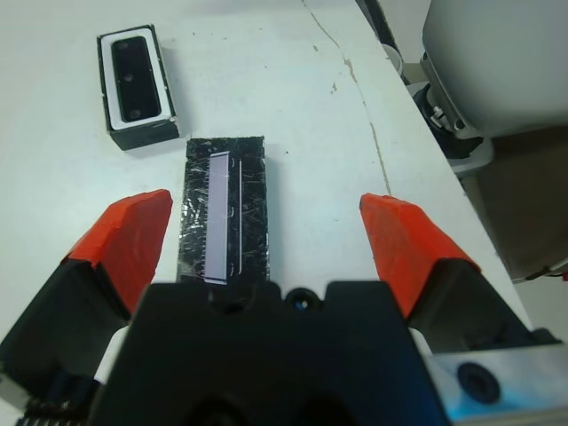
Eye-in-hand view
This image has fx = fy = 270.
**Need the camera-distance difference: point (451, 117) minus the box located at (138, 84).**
3.8cm.

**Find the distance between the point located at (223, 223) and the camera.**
15.9cm.

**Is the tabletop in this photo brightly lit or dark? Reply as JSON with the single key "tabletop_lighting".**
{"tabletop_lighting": "bright"}

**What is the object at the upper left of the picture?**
A small black box with a white-framed top

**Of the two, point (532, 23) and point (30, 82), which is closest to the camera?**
Point (532, 23).

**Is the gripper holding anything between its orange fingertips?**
No, the orange fingertips are apart and not gripping anything.

